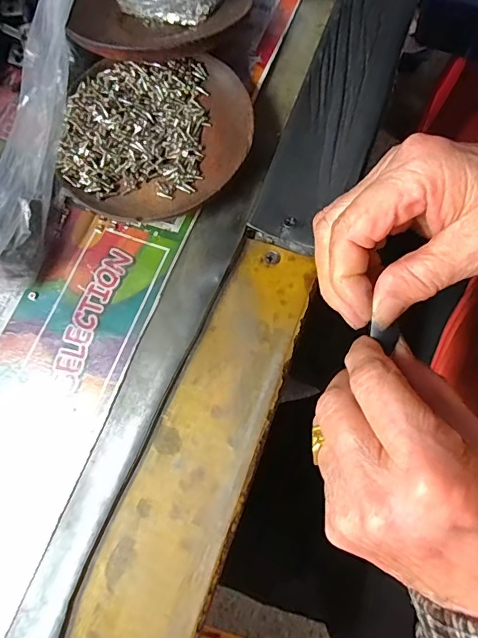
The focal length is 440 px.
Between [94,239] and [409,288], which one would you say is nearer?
[409,288]

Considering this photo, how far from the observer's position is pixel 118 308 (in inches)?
9.76

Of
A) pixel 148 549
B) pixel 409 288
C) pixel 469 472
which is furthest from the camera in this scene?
pixel 148 549

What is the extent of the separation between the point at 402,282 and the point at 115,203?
0.162 m

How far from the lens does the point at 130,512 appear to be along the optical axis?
0.228m

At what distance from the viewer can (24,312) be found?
0.256m

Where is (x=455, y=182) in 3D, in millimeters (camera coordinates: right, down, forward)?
(85, -54, 164)

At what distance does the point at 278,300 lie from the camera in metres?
0.241

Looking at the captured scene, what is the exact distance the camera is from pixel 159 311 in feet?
0.797

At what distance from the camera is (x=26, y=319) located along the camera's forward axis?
10.05 inches

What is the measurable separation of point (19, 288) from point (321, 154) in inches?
7.32

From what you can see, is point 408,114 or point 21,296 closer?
point 21,296

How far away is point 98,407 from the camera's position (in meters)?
0.238

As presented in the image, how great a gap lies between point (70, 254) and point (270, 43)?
183 millimetres

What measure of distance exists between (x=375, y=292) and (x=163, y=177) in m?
0.139

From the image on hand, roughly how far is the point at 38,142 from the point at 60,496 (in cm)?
18.1

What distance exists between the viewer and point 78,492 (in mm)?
228

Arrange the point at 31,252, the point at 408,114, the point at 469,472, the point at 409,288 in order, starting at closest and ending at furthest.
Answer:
the point at 469,472 → the point at 409,288 → the point at 31,252 → the point at 408,114

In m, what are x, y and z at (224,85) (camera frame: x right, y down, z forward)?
(-0.009, -0.139, 0.255)

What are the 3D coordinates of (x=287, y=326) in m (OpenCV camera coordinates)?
(0.027, 0.003, 0.237)

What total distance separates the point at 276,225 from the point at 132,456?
0.140m

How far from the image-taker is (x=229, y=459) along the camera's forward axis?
0.225m

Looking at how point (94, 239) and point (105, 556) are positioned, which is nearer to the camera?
point (105, 556)
